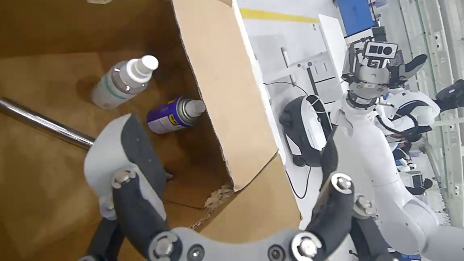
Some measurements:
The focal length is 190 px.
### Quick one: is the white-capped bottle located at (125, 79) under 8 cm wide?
Yes.

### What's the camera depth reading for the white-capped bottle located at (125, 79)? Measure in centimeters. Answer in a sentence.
The z-distance from the camera to the white-capped bottle located at (125, 79) is 20.5 cm.

